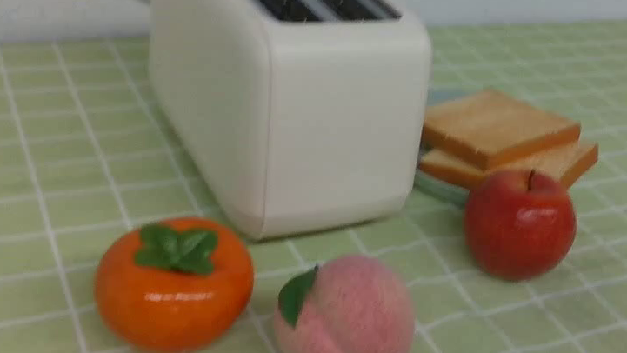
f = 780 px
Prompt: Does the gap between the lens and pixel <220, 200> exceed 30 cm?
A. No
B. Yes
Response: B. Yes

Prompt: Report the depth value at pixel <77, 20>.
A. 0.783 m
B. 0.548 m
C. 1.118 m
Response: A. 0.783 m

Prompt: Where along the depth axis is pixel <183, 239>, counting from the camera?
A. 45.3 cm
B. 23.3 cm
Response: A. 45.3 cm

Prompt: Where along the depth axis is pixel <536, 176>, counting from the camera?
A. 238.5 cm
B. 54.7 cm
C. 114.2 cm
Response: B. 54.7 cm

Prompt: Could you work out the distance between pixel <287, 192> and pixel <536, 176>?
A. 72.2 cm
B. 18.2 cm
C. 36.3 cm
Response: B. 18.2 cm

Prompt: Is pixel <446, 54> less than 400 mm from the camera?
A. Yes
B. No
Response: B. No

